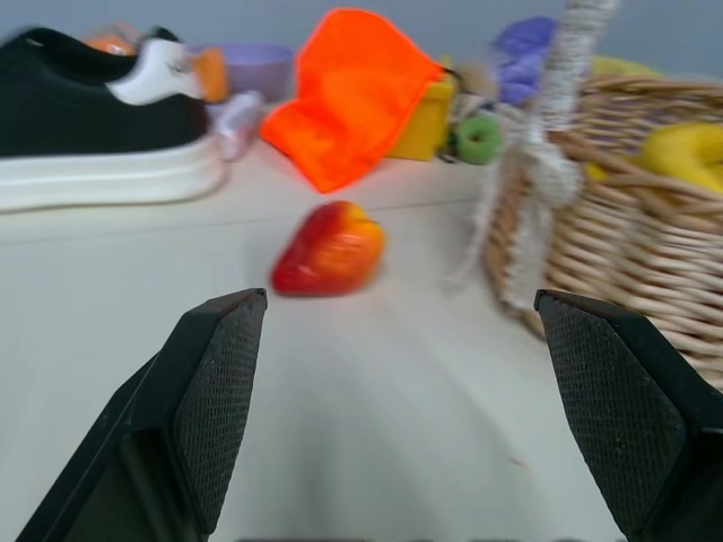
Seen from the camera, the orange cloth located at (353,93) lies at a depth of 39 centimeters.
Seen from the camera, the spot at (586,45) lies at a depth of 18 centimeters.
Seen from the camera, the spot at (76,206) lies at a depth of 33 centimeters.
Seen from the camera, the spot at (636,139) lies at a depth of 32 centimeters.
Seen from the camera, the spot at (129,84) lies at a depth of 28 centimeters.
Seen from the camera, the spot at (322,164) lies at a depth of 37 centimeters.
